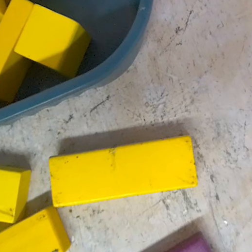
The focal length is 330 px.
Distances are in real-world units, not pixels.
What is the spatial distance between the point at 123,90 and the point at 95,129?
0.03 meters

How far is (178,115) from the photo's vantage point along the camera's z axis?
0.21 meters

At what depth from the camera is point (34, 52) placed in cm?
19.9

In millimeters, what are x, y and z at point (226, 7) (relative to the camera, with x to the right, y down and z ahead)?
(69, -76, 212)

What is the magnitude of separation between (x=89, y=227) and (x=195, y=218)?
0.07 m

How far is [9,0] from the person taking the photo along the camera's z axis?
0.733 feet

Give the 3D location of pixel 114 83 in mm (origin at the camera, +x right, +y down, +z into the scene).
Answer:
(-6, -28, 223)

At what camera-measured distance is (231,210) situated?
0.680 ft

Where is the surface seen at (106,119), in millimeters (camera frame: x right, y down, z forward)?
(-12, -4, 223)

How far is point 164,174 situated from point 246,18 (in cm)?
11.2

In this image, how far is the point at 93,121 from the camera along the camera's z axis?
225 mm

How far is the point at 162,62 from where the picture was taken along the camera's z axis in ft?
0.72

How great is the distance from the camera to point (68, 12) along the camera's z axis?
22.7 centimetres

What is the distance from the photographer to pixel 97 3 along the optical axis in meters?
0.22

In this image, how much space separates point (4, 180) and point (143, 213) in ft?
0.30

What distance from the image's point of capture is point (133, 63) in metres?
0.22

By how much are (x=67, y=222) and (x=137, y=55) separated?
11.4cm

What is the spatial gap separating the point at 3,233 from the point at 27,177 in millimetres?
33
